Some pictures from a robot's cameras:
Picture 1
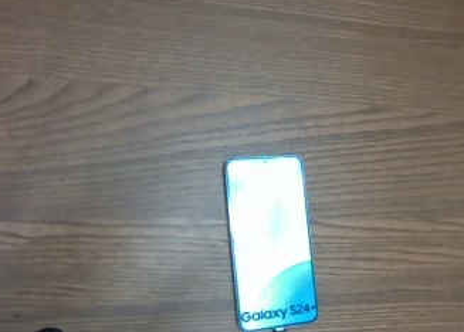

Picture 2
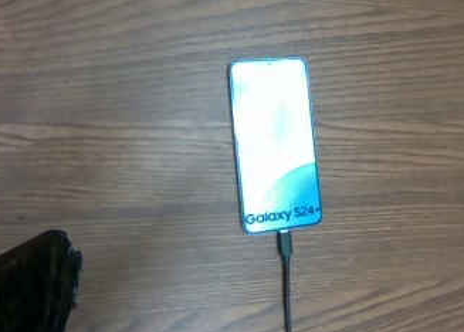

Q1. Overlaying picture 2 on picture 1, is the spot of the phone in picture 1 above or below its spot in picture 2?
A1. Below

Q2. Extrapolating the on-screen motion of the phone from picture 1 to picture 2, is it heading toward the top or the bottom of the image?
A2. The top

